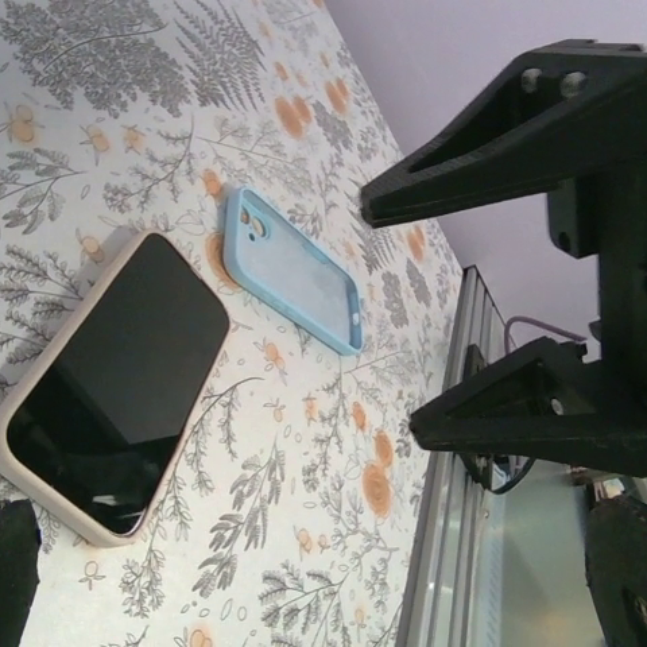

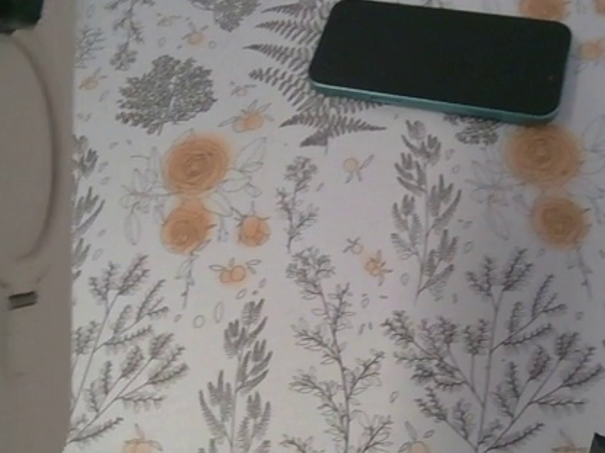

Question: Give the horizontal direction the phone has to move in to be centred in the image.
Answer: Left

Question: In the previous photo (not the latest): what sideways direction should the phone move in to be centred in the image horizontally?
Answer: Right

